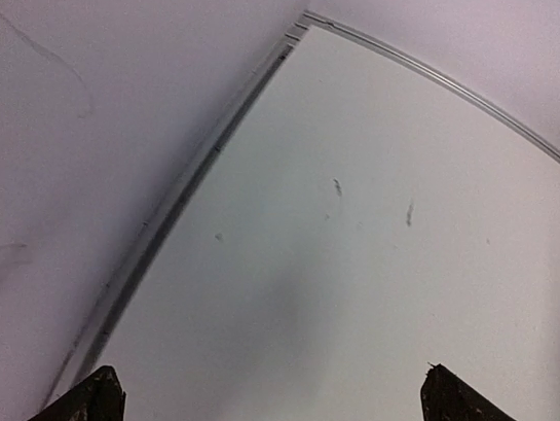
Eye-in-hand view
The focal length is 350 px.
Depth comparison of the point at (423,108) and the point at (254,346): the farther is the point at (423,108).
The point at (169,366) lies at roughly 19.1 cm from the camera.
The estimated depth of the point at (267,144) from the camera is 27.8 cm.
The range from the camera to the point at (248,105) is 29.6 cm.
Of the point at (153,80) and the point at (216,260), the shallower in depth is the point at (153,80).
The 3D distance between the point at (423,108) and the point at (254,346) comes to 28.5 cm.
